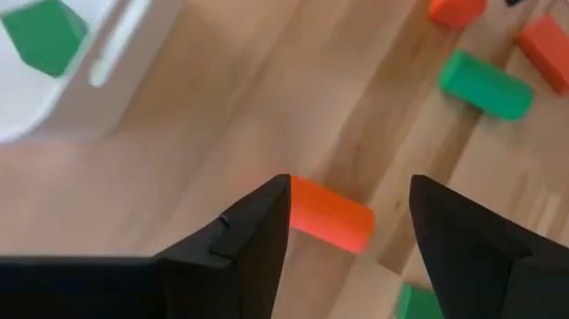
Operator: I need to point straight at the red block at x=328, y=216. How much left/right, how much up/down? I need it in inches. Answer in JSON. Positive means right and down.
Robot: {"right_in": -0.3, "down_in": 2.5}
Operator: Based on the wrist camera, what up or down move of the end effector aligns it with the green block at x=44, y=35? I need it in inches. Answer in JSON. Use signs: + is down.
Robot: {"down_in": -1.7}
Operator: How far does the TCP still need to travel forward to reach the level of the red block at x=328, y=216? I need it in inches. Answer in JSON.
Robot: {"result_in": 3.2}
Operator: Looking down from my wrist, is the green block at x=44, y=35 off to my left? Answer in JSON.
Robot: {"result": true}
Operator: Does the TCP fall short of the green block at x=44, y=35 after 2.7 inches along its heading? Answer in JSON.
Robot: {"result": true}
